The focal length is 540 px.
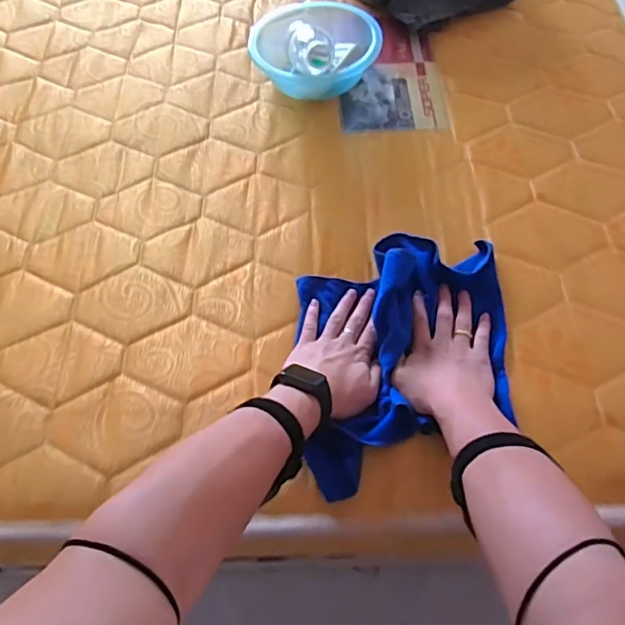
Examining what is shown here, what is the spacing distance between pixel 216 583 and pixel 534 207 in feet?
2.864

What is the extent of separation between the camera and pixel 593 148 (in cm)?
78.5

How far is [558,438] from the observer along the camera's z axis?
0.584m

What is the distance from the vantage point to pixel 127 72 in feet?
2.890

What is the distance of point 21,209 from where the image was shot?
74.2 centimetres

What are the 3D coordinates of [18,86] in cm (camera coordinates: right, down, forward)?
(-48.2, -37.0, 86.9)

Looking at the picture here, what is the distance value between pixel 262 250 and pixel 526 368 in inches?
13.88

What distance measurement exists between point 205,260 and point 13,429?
11.69 inches

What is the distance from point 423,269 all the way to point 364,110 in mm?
313

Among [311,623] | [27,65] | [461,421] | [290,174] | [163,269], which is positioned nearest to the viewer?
[461,421]

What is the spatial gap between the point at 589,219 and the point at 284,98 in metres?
0.481

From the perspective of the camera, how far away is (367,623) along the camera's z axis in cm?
102.9

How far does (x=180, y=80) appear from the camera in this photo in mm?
877

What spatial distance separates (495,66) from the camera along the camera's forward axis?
0.892 metres

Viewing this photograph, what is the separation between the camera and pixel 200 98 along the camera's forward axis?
857mm

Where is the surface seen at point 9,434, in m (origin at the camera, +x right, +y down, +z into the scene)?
(-0.333, 0.134, 0.585)

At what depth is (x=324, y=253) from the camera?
71.1cm

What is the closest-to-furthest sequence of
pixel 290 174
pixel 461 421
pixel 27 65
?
pixel 461 421 < pixel 290 174 < pixel 27 65

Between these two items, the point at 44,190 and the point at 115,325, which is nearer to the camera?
the point at 115,325

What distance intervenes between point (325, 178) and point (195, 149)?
20.6 centimetres

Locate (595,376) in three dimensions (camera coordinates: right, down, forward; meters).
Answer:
(0.315, 0.072, 0.615)

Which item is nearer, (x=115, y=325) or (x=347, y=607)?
(x=115, y=325)
